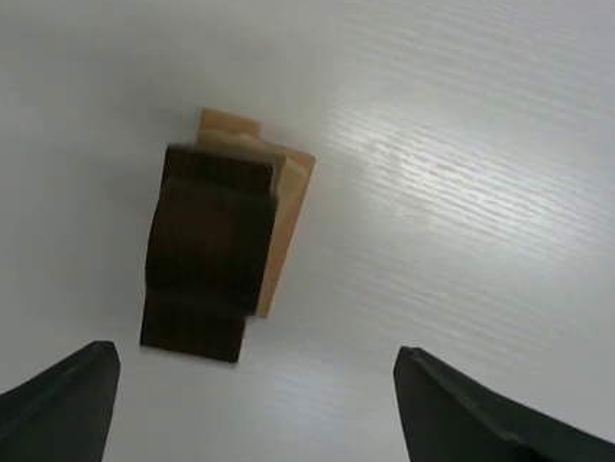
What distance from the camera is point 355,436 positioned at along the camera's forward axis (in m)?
0.278

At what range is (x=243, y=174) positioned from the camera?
0.507 feet

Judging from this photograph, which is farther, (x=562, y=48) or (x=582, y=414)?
(x=582, y=414)

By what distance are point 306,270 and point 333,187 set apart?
40 mm

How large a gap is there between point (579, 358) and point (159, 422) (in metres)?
0.206

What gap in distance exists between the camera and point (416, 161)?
0.258 m

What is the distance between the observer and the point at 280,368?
0.272 m

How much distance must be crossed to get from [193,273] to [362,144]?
12.3 centimetres

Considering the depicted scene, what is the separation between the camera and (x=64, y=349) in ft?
0.878

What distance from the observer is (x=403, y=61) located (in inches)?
9.87

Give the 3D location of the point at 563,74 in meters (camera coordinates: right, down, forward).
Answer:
(0.107, -0.065, 0.253)

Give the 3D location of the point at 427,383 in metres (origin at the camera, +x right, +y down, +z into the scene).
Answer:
(0.025, 0.032, 0.120)

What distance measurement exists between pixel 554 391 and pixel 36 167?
26.6 cm

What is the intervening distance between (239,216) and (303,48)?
0.391ft

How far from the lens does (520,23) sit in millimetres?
250

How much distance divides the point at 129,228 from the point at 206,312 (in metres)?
0.115

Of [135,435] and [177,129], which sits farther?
[135,435]

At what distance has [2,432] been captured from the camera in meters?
0.081

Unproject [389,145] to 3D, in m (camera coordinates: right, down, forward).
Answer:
(0.035, -0.037, 0.256)

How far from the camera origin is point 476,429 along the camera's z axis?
0.092 m

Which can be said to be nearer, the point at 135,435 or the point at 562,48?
the point at 562,48
